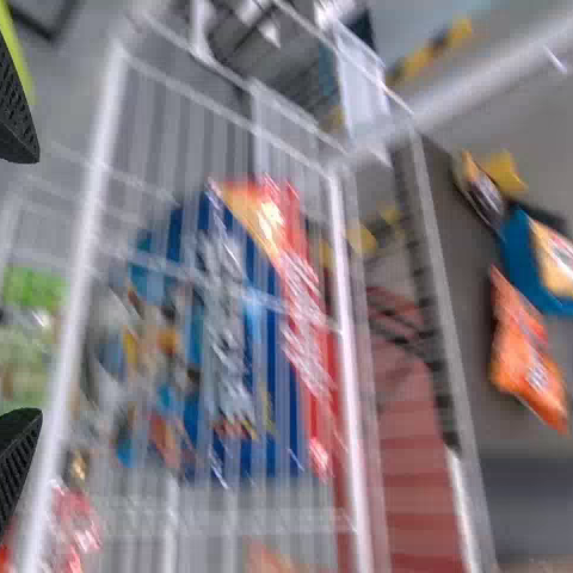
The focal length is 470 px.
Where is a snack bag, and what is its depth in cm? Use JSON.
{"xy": [524, 370], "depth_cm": 96.8}
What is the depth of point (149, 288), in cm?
45.6
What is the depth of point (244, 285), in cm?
42.4
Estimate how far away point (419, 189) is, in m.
1.060
